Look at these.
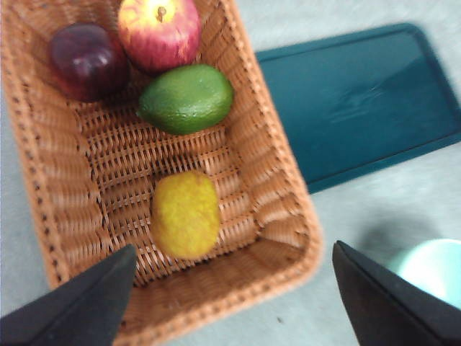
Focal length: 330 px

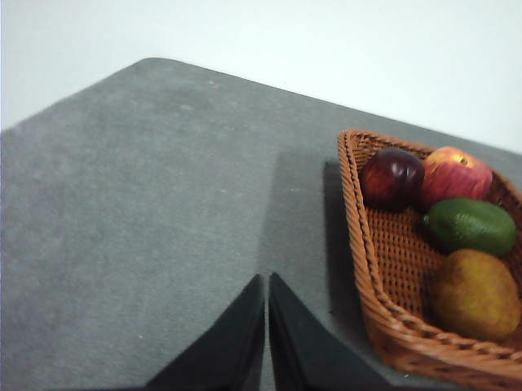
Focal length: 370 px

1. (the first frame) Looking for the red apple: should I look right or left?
Left
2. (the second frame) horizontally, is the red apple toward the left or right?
Right
